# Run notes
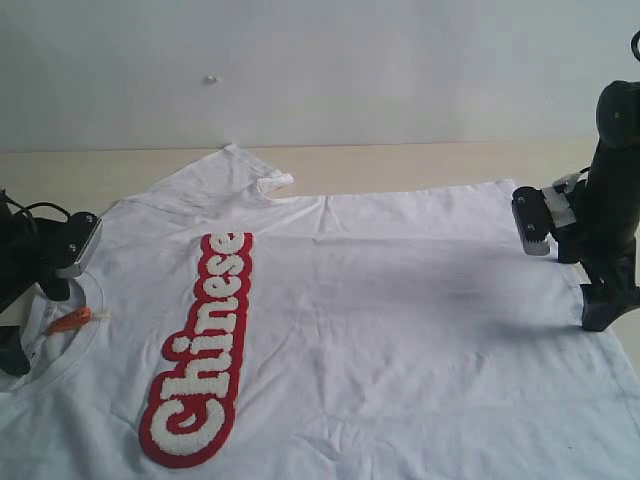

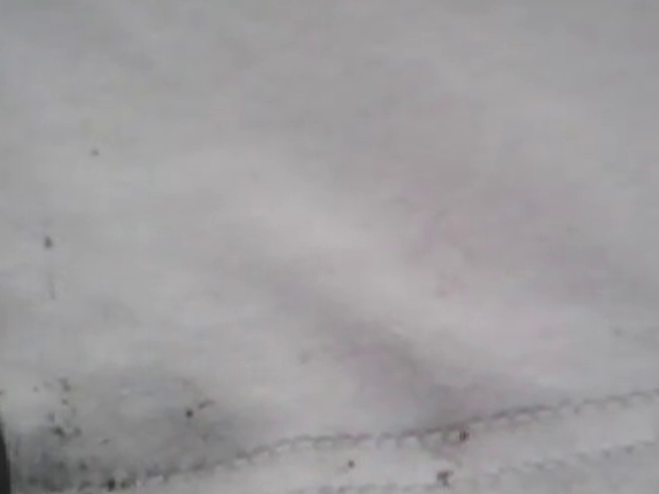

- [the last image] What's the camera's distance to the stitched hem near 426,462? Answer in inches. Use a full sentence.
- By my estimate, the stitched hem near 426,462 is 4.8 in from the camera.
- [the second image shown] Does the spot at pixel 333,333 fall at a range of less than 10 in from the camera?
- yes
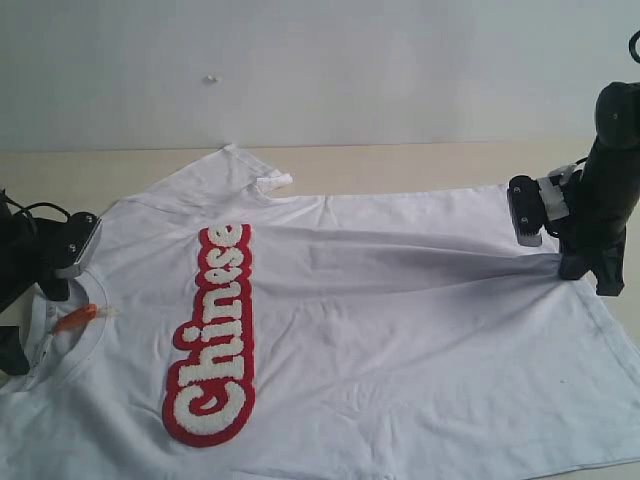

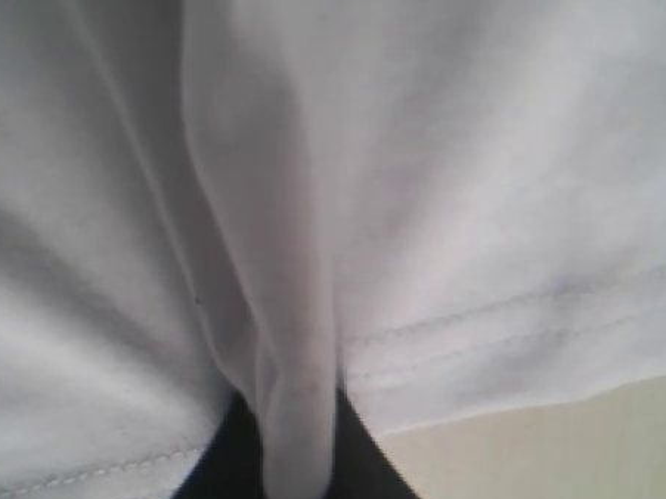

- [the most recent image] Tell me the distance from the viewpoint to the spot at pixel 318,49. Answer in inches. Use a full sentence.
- The photo places the spot at pixel 318,49 at a depth of 3.9 in.
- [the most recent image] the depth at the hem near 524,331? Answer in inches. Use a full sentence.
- The depth of the hem near 524,331 is 5.3 in.
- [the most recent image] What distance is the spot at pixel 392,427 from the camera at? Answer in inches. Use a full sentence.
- The spot at pixel 392,427 sits 5.3 in from the camera.
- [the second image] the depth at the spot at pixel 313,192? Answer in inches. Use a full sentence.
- The spot at pixel 313,192 lies at roughly 4.2 in from the camera.
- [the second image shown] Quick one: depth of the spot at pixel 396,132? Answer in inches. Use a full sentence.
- The camera is separated from the spot at pixel 396,132 by 4.0 in.
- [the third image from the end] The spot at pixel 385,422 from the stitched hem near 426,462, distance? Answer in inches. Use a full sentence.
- A straight line from the spot at pixel 385,422 to the stitched hem near 426,462 would be 0.3 in long.
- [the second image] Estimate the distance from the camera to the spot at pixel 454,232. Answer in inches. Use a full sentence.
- In camera coordinates, the spot at pixel 454,232 has a depth of 4.2 in.
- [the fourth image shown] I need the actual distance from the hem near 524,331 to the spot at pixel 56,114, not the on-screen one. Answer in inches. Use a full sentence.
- The segment joining the hem near 524,331 and the spot at pixel 56,114 has a length of 3.4 in.
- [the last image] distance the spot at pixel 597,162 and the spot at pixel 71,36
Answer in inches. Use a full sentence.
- The spot at pixel 71,36 lies at a distance from the spot at pixel 597,162 of about 3.3 in.
